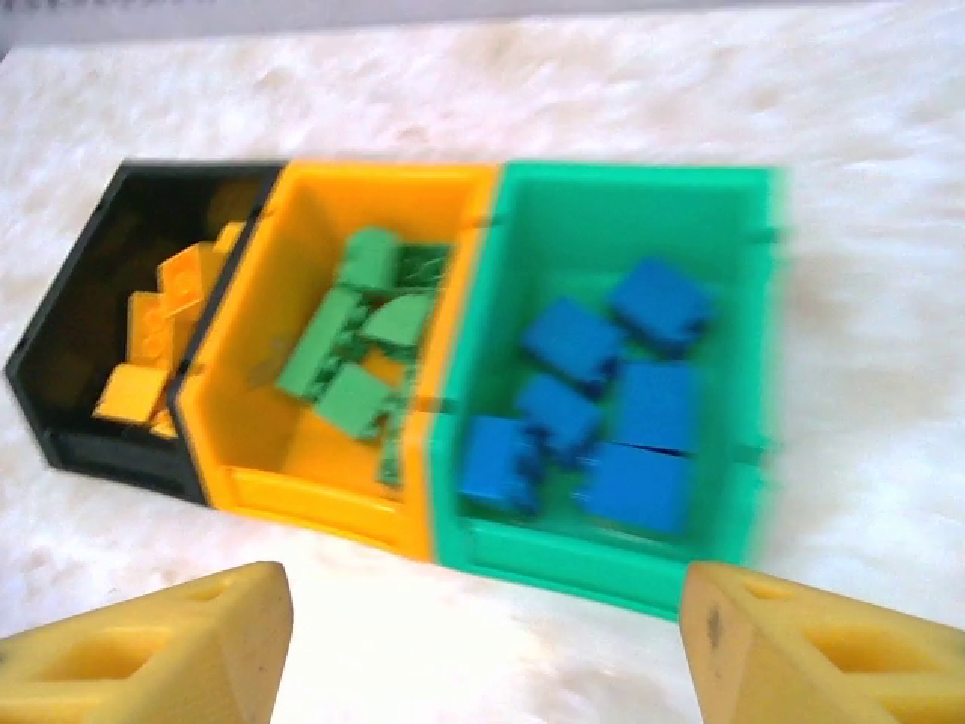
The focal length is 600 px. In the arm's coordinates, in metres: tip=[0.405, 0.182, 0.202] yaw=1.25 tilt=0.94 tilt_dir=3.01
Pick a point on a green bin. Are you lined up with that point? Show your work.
Green bin: at (603, 561)
Going straight down, the gripper lands at: (598, 638)
Gap right in the picture ~ 0.008 m
Gap up in the picture ~ 0.026 m
Picture right, in the arm's axes = (cos(yaw), sin(yaw)) = (cos(1.25), sin(1.25)) = (0.315, 0.949)
Picture up, in the arm's axes = (-sin(yaw), cos(yaw)) = (-0.949, 0.315)
Move = gap right * picture right + gap up * picture up = 0.008 * (0.315, 0.949) + 0.026 * (-0.949, 0.315) = (-0.022, 0.016) m
Goal = tip + move = (0.405, 0.182) + (-0.022, 0.016) = (0.383, 0.198) m
Distance to move = sqrt((-0.022)**2 + 0.016**2) = 0.027 m
Lined up (within 0.02 m)? 0.027 >= 0.02, so no
